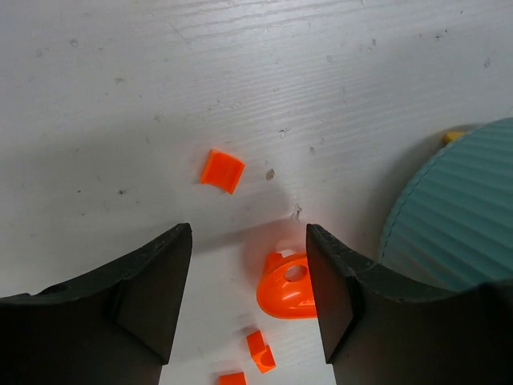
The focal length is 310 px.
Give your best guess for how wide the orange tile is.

0.7in

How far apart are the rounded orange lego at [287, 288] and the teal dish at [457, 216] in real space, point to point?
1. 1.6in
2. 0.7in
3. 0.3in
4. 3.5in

4

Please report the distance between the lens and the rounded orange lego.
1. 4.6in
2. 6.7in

2

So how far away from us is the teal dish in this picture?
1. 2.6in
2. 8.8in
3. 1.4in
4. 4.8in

4

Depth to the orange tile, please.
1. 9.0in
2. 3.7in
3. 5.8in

3

